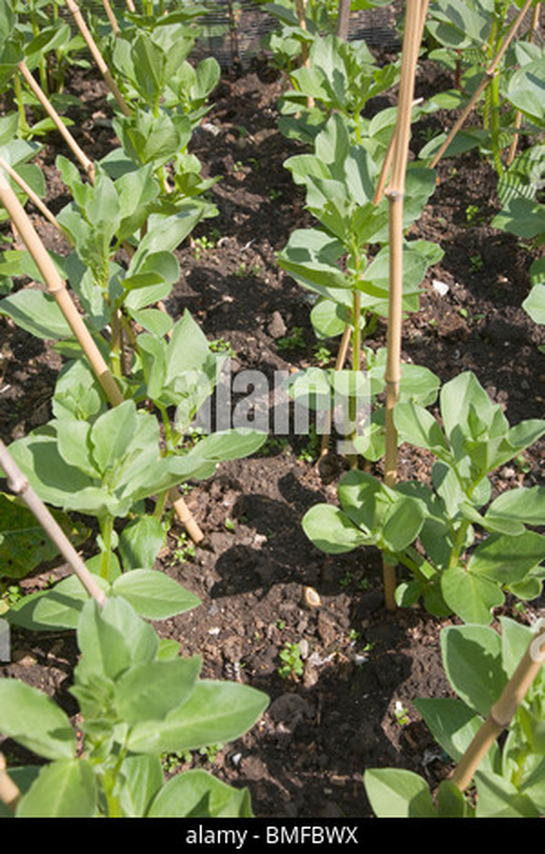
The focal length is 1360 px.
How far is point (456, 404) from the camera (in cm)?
143.0
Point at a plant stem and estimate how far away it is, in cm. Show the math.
Location: (355, 367)
Opposite edges: (353, 467), (356, 291)
Size in pixels = sqrt((356 - 353)^2 + (467 - 291)^2) = 176 px
True size: about 20.0 cm
Depth = focal length * true size / size in pixels = 1360 * 20.0 / 176 = 154.5 cm
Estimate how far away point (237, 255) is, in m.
1.98
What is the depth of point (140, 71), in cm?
176.5
